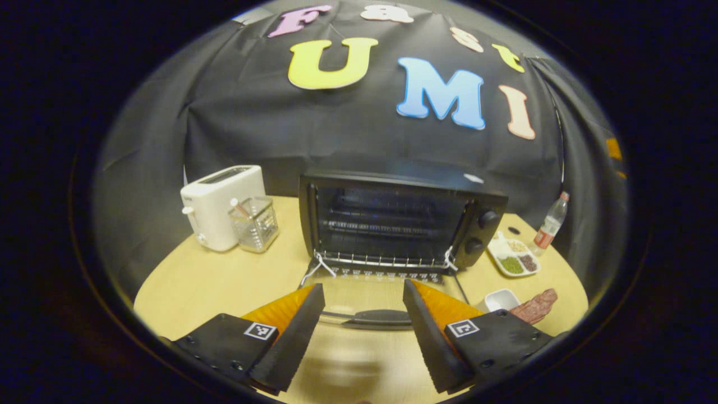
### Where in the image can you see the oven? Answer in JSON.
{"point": [392, 225]}

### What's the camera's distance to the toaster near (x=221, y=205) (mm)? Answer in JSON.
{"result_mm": 295}

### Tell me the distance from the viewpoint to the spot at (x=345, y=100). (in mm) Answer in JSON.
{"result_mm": 492}

